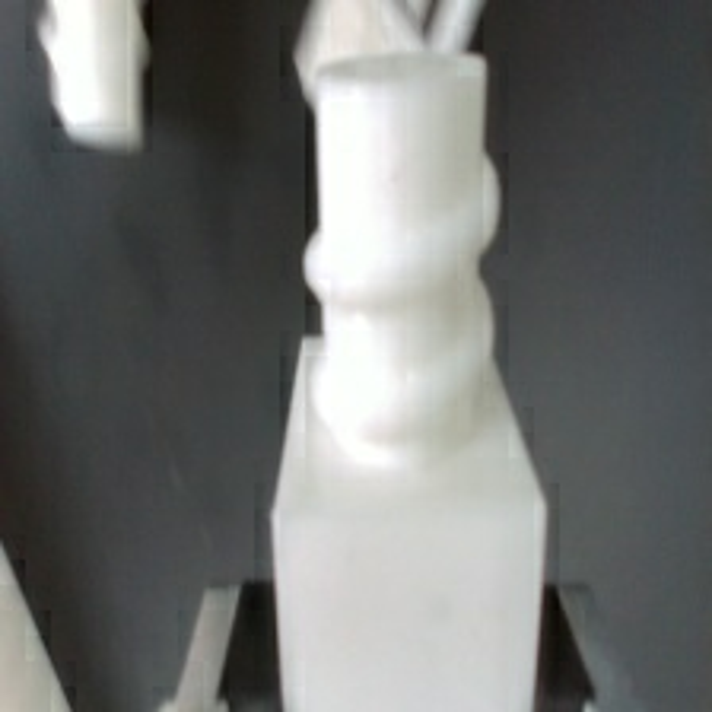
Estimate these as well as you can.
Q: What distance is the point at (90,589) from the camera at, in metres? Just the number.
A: 0.187
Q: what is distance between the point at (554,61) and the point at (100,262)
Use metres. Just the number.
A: 0.149
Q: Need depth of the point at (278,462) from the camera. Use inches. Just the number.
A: 7.0
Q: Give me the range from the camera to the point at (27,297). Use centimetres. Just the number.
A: 16.7
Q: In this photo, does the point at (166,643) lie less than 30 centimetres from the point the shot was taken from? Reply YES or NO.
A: YES
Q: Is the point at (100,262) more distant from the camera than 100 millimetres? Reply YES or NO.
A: YES
